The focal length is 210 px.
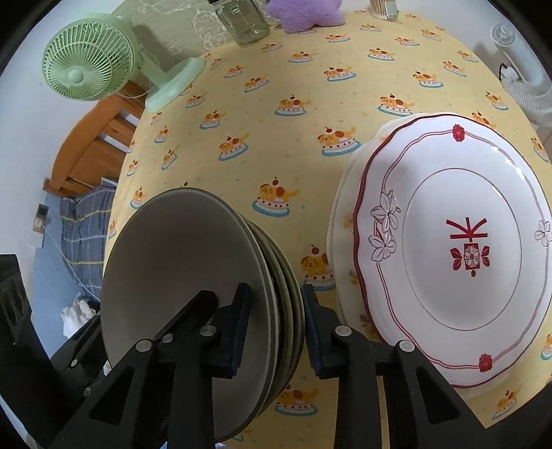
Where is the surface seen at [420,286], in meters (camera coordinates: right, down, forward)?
(0.089, 0.030, 0.105)

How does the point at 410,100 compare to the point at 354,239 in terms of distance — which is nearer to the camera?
the point at 354,239

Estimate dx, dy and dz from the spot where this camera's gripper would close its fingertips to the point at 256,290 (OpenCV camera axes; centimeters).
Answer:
(-1.0, -1.0, -2.7)

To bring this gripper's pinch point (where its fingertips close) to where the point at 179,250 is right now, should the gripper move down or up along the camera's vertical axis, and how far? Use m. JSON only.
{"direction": "up", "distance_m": 0.028}

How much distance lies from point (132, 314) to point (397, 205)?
0.184 meters

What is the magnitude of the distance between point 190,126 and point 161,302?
0.827ft

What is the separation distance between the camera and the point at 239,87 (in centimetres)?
25.0

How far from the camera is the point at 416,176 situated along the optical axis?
112 mm

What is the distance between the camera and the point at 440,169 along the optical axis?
0.109m

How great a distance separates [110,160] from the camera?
2.124 ft

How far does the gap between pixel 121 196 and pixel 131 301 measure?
0.278 meters

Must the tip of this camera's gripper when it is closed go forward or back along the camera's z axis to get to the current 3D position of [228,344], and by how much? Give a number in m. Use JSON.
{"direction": "back", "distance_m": 0.060}

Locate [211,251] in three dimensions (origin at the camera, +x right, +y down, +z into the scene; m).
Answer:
(-0.037, 0.008, 0.119)

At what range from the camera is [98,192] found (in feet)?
2.315

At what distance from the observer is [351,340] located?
69 mm

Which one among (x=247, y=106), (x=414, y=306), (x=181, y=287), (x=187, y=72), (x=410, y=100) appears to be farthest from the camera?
(x=187, y=72)

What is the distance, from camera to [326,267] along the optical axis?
0.157m

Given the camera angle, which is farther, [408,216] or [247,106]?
[247,106]

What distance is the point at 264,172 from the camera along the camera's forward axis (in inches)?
7.76

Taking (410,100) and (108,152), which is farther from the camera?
(108,152)

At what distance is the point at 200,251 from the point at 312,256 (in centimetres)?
8.5

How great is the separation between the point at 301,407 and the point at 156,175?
32.9cm

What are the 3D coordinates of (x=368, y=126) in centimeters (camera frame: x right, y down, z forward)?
(8.9, -10.5, 16.9)

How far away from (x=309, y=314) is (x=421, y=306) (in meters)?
0.073

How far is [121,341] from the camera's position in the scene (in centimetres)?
10.0

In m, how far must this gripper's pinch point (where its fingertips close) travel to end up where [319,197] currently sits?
0.088

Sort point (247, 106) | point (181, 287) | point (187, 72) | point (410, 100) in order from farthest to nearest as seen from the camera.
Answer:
point (187, 72) → point (247, 106) → point (410, 100) → point (181, 287)
